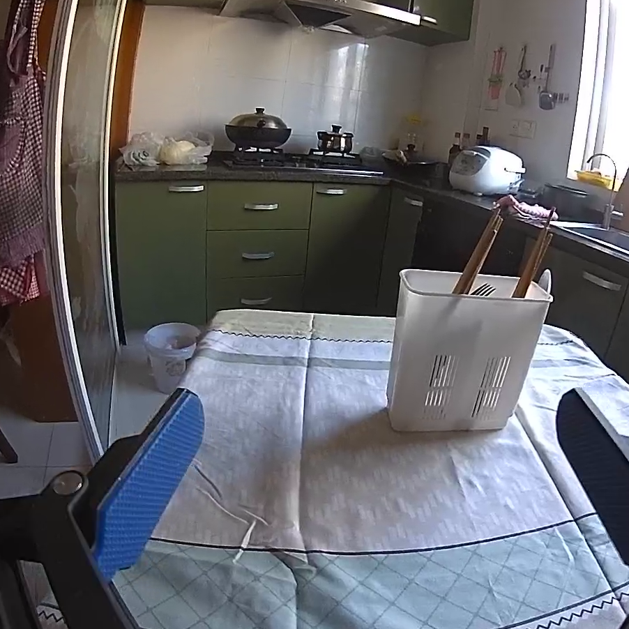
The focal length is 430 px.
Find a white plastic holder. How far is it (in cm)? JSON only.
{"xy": [468, 352], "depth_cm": 38.8}
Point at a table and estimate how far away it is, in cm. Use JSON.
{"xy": [355, 523], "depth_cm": 29.7}
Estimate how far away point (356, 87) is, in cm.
232.5
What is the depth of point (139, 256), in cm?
158.6
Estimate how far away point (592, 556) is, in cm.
26.5
